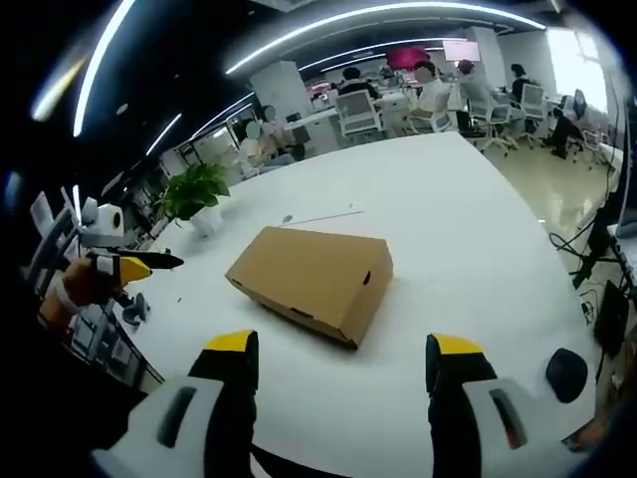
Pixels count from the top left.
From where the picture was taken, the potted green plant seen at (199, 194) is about 70.8 cm away.
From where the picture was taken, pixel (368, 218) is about 52.0 cm away.
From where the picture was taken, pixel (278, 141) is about 266.5 cm away.
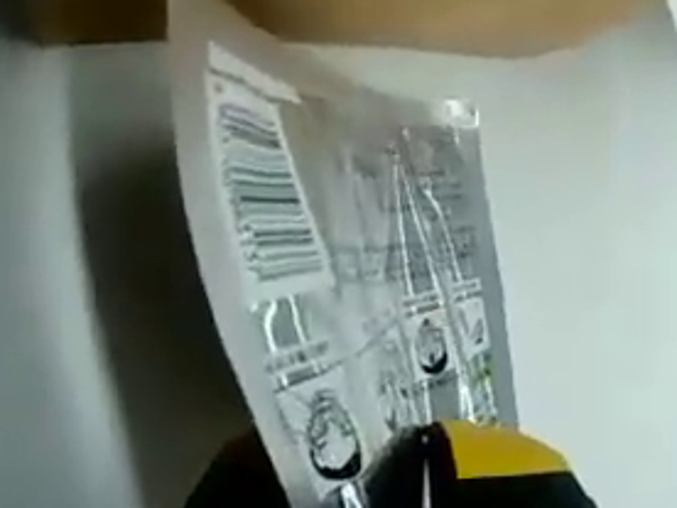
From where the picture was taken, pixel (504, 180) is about 16.3 cm away.
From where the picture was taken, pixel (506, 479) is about 8.2 cm away.
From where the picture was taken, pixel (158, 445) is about 11.6 cm away.
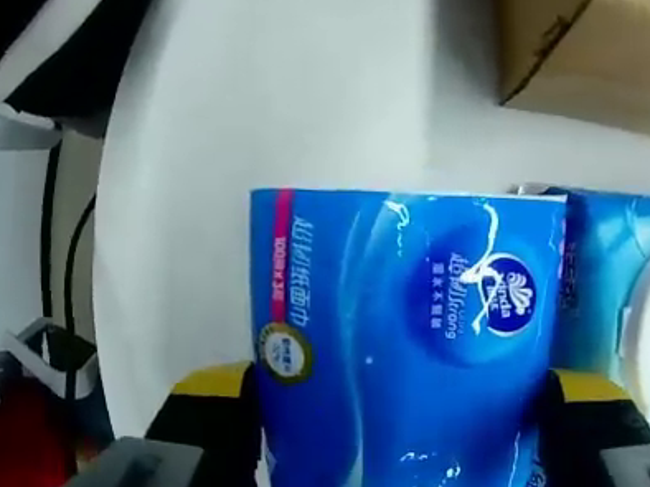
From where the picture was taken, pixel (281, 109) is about 15.7 cm away.
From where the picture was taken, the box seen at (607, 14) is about 5.3 cm away.
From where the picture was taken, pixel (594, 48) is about 7.0 cm away.
